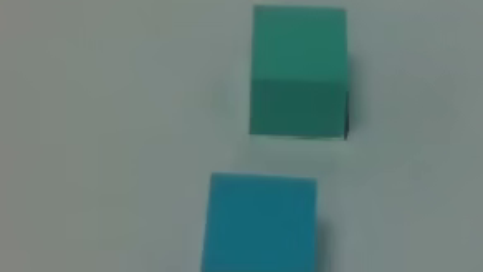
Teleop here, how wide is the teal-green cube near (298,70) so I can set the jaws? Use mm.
40 mm
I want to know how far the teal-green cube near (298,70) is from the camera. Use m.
0.41 m
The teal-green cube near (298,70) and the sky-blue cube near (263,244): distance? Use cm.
8 cm
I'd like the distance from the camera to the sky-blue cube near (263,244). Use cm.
36 cm
